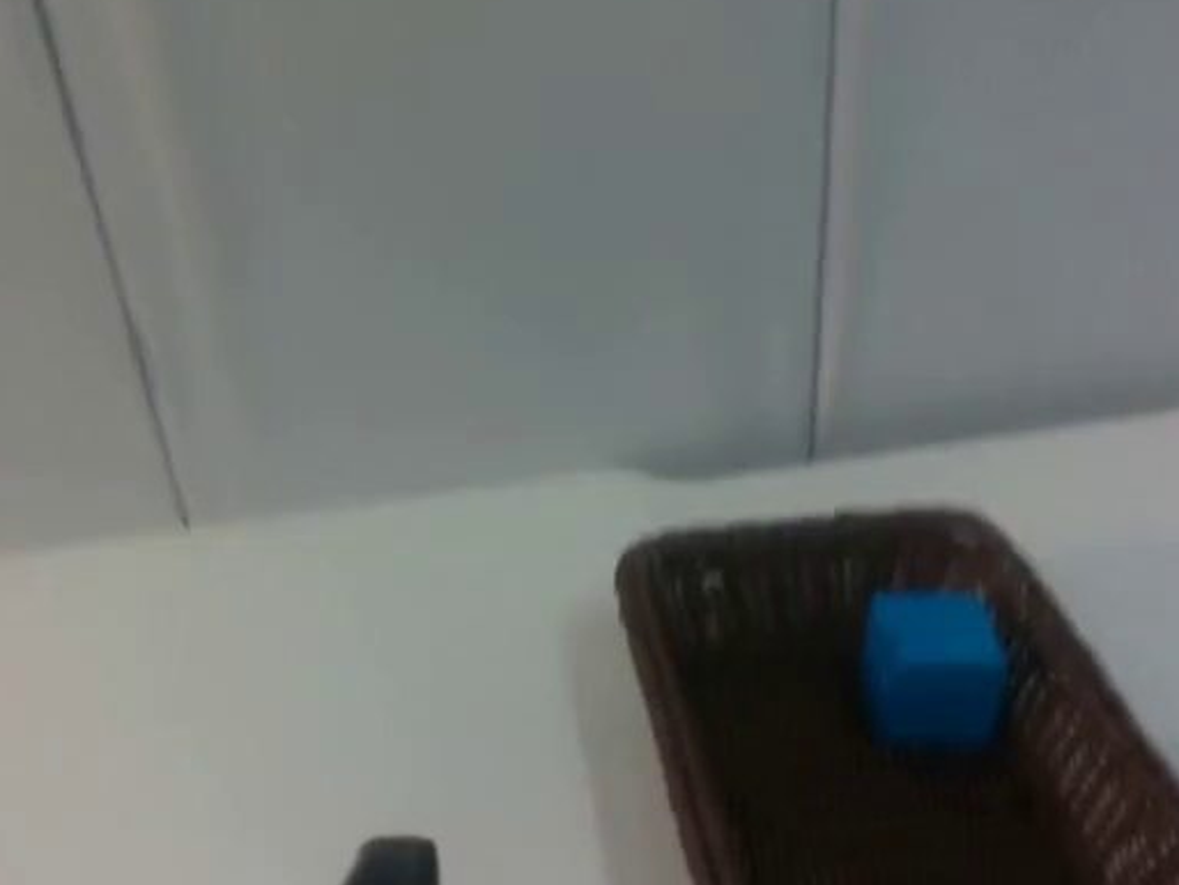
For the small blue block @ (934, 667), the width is 0.064 meters.
